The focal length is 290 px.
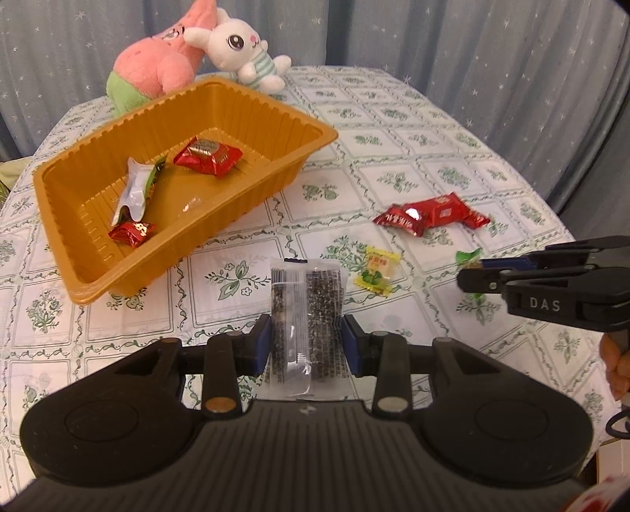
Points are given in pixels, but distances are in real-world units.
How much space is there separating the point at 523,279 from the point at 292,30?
684mm

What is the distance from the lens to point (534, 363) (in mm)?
200

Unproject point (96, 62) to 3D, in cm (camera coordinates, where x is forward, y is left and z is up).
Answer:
(53.7, 59.8, 53.1)

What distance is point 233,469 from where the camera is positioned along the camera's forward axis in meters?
0.041

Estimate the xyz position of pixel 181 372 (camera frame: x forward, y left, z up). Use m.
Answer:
(0.084, 0.042, -0.040)

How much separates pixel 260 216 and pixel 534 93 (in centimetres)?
113.3

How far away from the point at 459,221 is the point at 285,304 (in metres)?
0.249

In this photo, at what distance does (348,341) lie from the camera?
0.121 m

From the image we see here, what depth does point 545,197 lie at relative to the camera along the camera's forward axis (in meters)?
0.959

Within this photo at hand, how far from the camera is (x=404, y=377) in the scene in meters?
0.071

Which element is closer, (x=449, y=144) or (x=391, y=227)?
(x=391, y=227)

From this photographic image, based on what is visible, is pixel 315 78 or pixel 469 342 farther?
pixel 315 78

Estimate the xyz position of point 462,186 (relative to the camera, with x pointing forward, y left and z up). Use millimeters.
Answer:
(352, -210, 85)

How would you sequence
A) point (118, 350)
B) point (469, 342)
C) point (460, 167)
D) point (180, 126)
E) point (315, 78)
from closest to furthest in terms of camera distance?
point (118, 350)
point (469, 342)
point (180, 126)
point (460, 167)
point (315, 78)

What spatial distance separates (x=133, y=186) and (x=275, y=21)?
57.2 cm

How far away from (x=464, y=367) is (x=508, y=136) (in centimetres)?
121.1

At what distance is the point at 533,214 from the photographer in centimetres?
33.6

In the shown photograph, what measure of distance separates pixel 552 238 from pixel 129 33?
1.025m

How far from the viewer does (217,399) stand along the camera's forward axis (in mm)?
62

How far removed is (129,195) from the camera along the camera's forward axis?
0.806 feet

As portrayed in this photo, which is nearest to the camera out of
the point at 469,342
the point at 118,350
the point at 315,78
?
the point at 118,350

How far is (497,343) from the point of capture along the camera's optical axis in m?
0.214

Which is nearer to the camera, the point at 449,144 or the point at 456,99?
the point at 449,144
